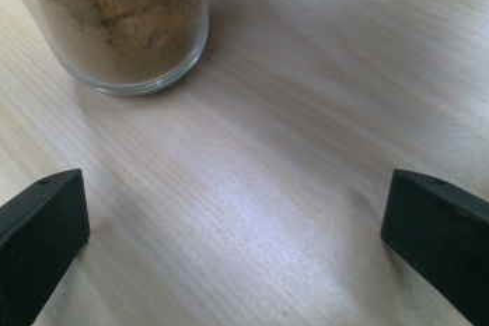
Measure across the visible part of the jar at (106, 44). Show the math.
Actual span ~ 7.2 cm
Edge pixels: (49, 44), (203, 44)
Apparent span = 203 - 49 = 154 px
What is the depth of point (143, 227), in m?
0.132
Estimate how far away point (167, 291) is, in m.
0.121
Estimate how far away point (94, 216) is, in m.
0.135
